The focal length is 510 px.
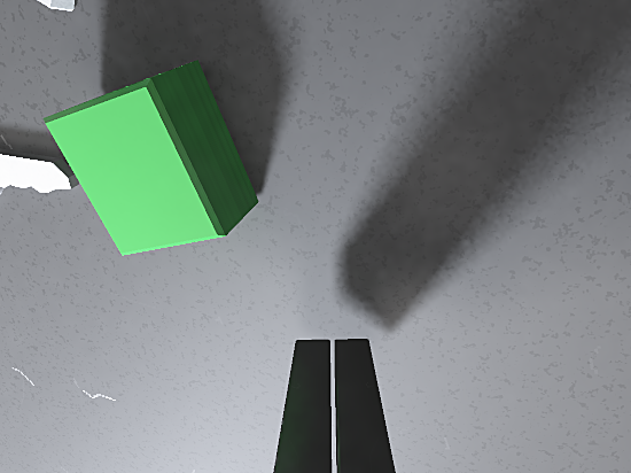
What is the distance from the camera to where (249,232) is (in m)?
0.108

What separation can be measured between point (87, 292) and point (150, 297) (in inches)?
0.78

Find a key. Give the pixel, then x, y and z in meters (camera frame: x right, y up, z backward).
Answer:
(10, 170), at (-0.069, 0.015, -0.117)

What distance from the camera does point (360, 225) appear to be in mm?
98

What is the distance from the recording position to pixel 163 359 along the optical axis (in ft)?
0.457

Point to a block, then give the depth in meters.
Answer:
(156, 161), 0.086 meters

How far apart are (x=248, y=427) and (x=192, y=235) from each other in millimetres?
74

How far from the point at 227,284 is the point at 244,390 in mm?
35

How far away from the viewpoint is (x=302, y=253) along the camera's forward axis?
10.6 centimetres

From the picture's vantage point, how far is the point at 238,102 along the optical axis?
0.094 metres

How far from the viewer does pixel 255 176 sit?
101 millimetres

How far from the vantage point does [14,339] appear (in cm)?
15.8

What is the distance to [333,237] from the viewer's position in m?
0.102

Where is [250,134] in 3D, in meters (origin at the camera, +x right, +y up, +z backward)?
(-0.012, 0.019, -0.096)

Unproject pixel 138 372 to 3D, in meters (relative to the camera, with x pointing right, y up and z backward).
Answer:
(-0.051, -0.039, -0.146)
